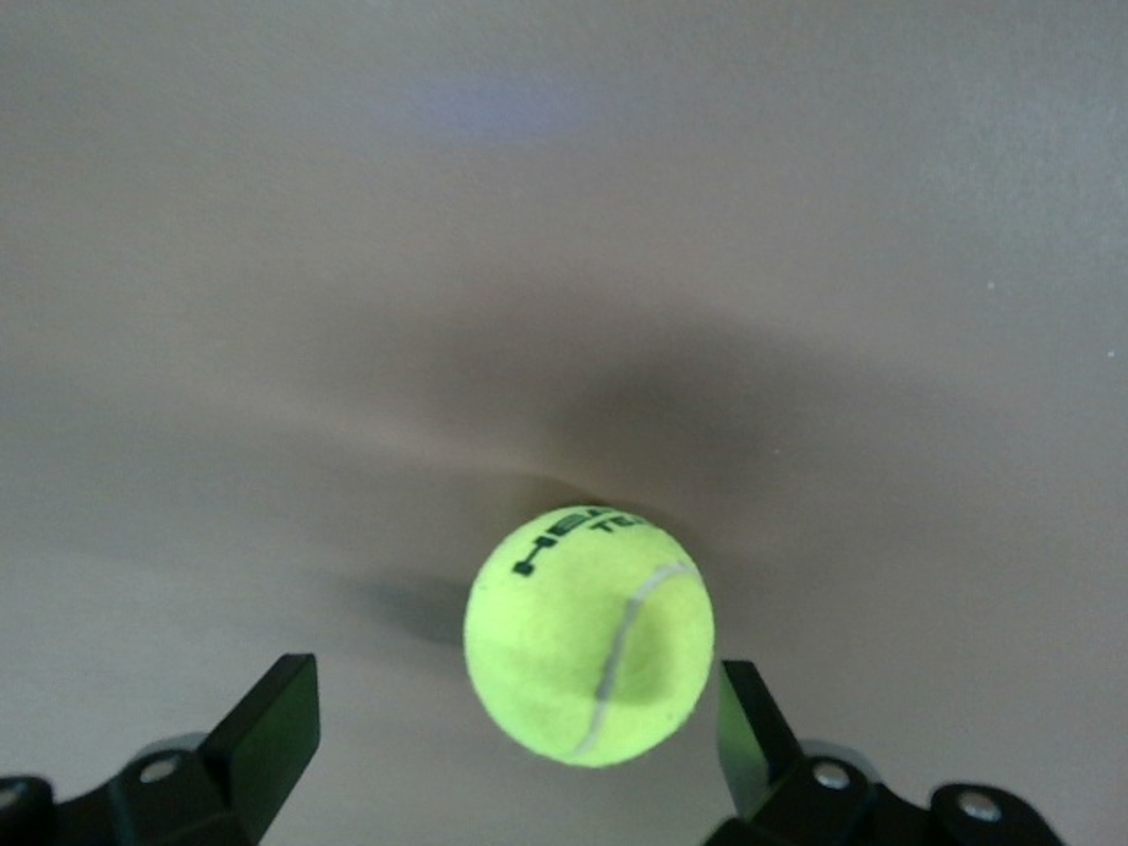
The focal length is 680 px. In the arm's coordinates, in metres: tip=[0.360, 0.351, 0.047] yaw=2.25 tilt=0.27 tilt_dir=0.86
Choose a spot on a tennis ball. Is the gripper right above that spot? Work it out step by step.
Tennis ball: at (589, 612)
Where the gripper would land: (523, 674)
Gap right in the picture ~ 0.016 m
Gap up in the picture ~ 0.020 m
Picture right, in the arm's axes = (cos(yaw), sin(yaw)) = (cos(2.25), sin(2.25)) = (-0.628, 0.778)
Picture up, in the arm's axes = (-sin(yaw), cos(yaw)) = (-0.778, -0.628)
Move = gap right * picture right + gap up * picture up = 0.016 * (-0.628, 0.778) + 0.020 * (-0.778, -0.628) = (-0.026, 0.000) m
New position = tip + move = (0.360, 0.351) + (-0.026, 0.000) = (0.334, 0.351) m
Distance to move = sqrt((-0.026)**2 + 0.000**2) = 0.026 m
Lined up (within 0.02 m)? 0.026 >= 0.02, so no
